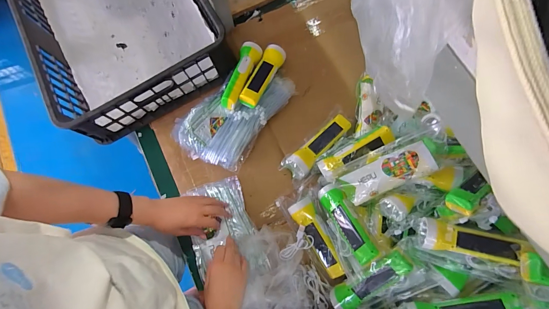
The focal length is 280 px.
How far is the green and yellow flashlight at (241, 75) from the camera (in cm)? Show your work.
Edges: (254, 42), (227, 109)
Actual size ≈ 16.6 cm
Size in the image = √((254 - 227)² + (109 - 42)²) = 72 px
Depth = focal length × actual size / size in the image = 280 × 16.6 / 72 = 64.6 cm
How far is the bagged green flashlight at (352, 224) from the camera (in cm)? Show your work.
Edges: (324, 186), (371, 261)
Actual size ≈ 17.6 cm
Size in the image = √((371 - 324)² + (261 - 186)²) = 89 px
Depth = focal length × actual size / size in the image = 280 × 17.6 / 89 = 55.4 cm
